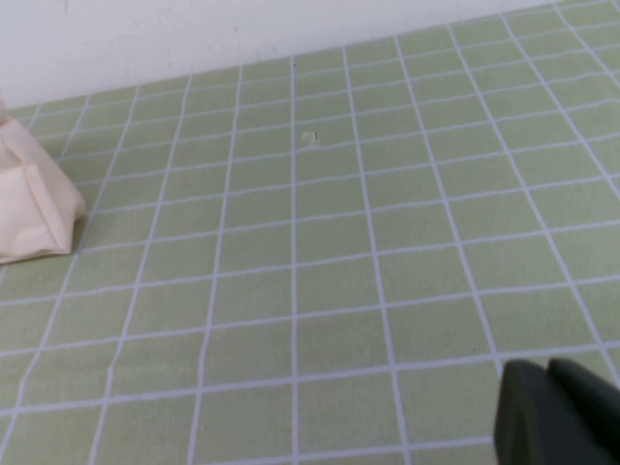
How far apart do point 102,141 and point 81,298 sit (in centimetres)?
17.8

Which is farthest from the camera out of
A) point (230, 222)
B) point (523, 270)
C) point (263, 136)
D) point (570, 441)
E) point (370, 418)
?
point (263, 136)

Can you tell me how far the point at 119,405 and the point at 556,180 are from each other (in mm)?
293

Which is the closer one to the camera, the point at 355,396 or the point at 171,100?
the point at 355,396

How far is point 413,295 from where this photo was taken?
32.1 cm

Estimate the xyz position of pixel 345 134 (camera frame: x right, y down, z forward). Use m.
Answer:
(0.033, -0.080, 0.444)

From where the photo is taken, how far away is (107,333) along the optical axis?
328 millimetres

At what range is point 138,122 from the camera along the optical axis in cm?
49.6

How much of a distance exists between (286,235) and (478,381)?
147 millimetres

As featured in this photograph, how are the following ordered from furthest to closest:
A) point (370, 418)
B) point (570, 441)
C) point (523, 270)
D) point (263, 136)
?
point (263, 136)
point (523, 270)
point (370, 418)
point (570, 441)

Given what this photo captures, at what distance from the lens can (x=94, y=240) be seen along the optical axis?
0.389 m

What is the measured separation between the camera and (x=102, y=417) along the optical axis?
28.9 centimetres

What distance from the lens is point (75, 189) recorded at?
39.2 cm

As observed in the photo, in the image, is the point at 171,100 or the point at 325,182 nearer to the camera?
the point at 325,182

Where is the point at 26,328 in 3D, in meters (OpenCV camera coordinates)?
(-0.158, 0.052, 0.338)

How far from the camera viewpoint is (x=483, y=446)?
10.09 inches

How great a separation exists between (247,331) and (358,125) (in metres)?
0.206

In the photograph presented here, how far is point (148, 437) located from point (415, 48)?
1.321 ft

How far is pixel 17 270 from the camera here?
37.7 cm

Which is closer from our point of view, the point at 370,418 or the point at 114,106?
the point at 370,418

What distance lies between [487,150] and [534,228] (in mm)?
81

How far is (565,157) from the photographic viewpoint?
39.2cm

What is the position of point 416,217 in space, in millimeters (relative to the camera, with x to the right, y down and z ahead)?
(72, -14, 367)
